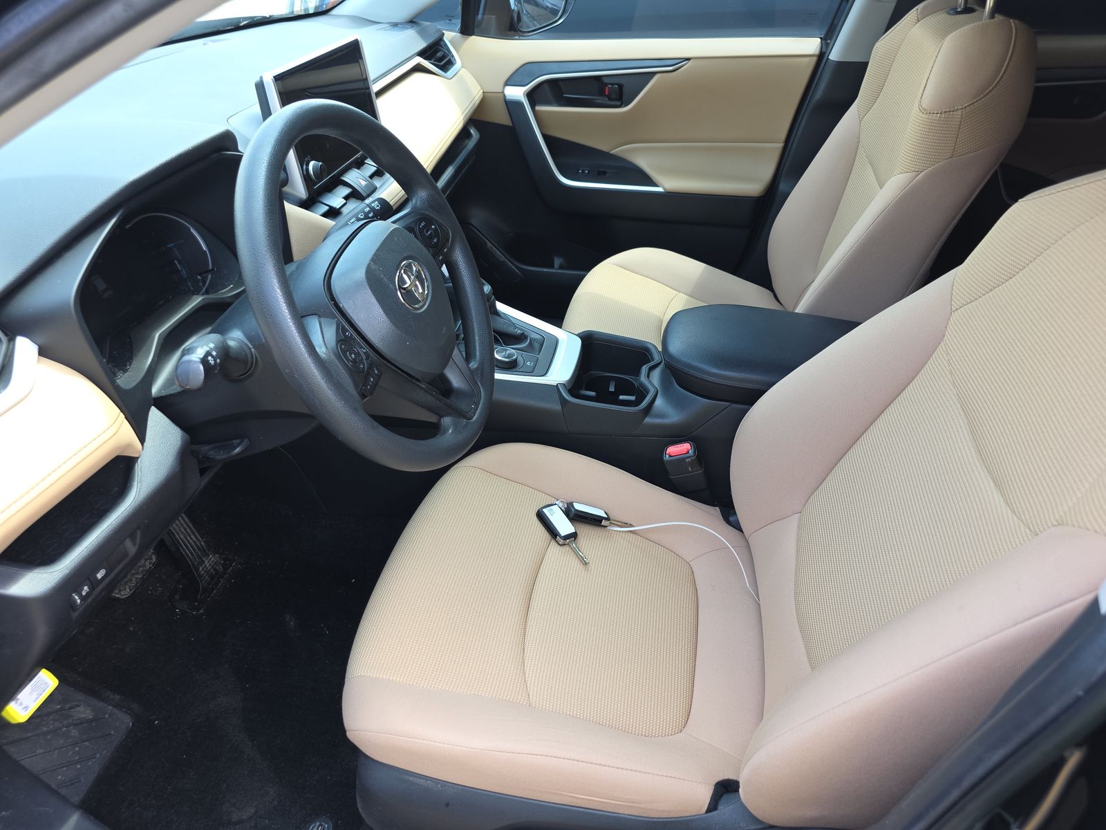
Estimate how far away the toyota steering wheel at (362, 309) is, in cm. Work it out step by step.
Edges: (290, 104), (441, 467)
Real size: about 39.8 cm
Size in pixels = sqrt((441 - 290)^2 + (467 - 104)^2) = 393 px
Focal length: about 730 px
Depth = focal length * real size / size in pixels = 730 * 39.8 / 393 = 73.9 cm
